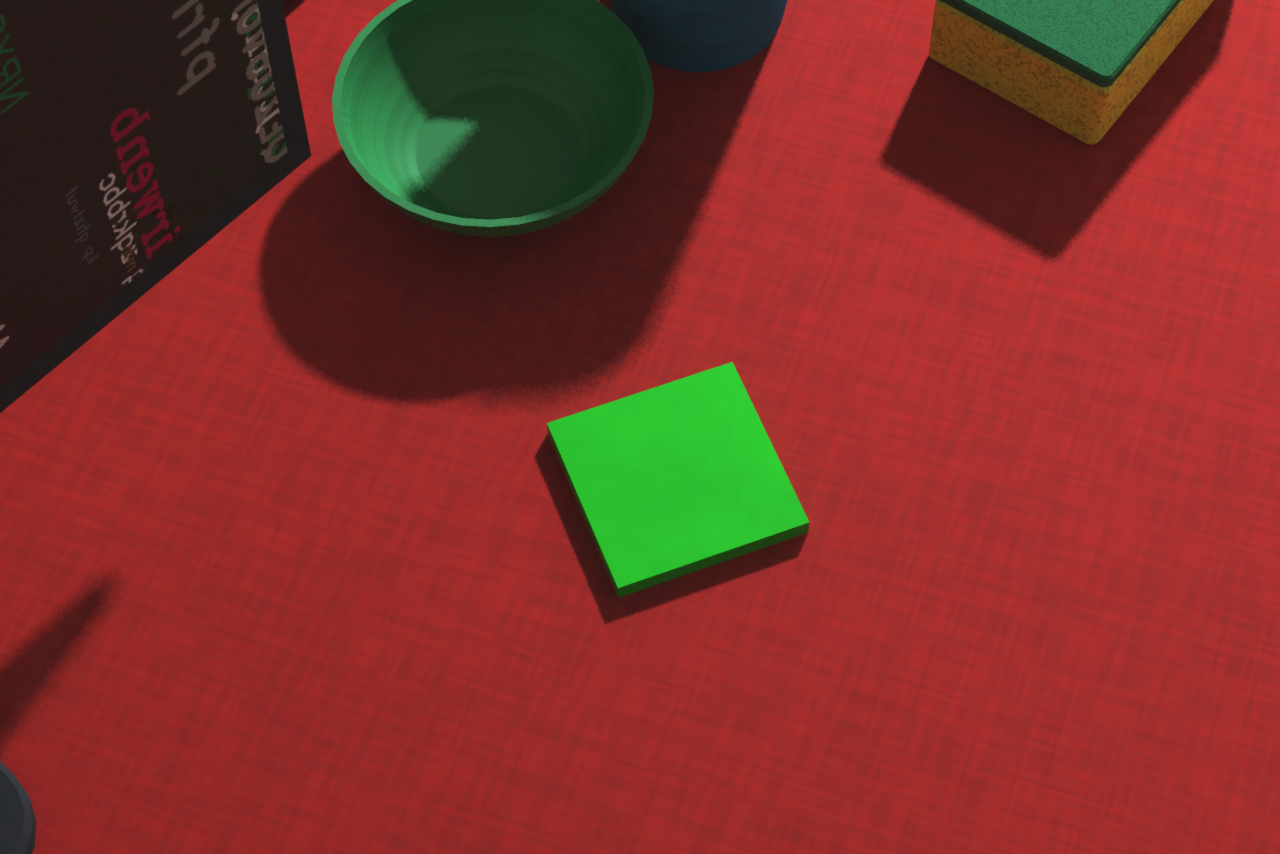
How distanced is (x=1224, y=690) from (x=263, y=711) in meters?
0.300

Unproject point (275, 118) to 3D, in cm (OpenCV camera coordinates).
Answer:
(-11.1, -9.4, 80.2)

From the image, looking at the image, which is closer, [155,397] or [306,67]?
[155,397]

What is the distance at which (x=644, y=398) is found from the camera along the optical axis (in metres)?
0.871

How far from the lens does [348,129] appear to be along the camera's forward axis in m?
0.900

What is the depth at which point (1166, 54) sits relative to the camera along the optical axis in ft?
3.106

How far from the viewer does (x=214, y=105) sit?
0.773 m

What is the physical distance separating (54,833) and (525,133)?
29.7cm

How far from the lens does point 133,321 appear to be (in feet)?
2.943

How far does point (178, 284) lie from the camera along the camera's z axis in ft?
2.969

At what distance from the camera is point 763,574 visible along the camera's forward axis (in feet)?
2.770

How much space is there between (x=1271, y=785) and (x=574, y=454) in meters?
0.244

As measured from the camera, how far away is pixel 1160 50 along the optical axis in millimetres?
936

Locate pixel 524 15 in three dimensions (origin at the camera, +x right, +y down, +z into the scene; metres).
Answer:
(-0.041, -0.147, 0.936)

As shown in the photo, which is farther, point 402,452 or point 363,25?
point 363,25

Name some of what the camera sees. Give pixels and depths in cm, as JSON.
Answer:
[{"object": "tile", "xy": [676, 479], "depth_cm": 85.5}]

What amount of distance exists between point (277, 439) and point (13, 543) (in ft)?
0.301

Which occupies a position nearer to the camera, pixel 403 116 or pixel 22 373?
pixel 22 373
